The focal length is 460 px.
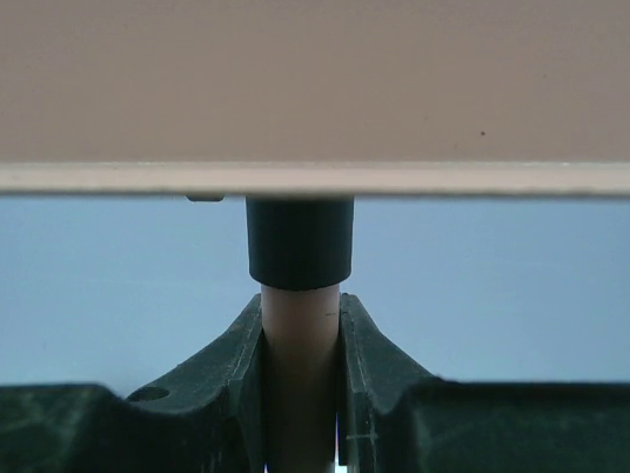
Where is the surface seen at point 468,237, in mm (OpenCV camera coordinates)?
(187, 1, 557)

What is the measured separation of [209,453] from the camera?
0.205 ft

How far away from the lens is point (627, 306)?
0.541 meters

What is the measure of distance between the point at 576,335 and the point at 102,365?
662mm

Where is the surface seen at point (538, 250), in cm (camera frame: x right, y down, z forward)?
(27.0, 1.6, 54.5)

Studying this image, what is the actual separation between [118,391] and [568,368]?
25.09 inches

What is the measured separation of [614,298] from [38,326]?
2.613 ft

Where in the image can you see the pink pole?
[300, 372]

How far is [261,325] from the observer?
0.376 feet

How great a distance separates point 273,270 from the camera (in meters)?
0.107

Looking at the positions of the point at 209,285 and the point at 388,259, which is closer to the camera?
the point at 388,259

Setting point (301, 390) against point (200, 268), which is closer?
point (301, 390)

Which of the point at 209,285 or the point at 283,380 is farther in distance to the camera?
the point at 209,285

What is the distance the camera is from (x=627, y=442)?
0.030 metres

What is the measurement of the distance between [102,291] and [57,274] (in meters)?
0.073

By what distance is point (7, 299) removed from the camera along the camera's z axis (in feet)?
2.277

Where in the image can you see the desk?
(326, 66)

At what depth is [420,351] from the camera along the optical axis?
1.968ft

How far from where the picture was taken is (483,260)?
22.03 inches
